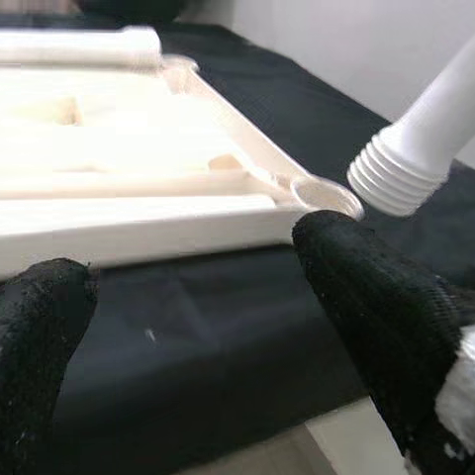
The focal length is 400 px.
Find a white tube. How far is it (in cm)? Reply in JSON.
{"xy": [402, 167], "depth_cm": 22.2}
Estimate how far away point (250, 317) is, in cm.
24.5
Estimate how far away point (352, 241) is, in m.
0.08
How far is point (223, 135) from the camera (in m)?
0.41
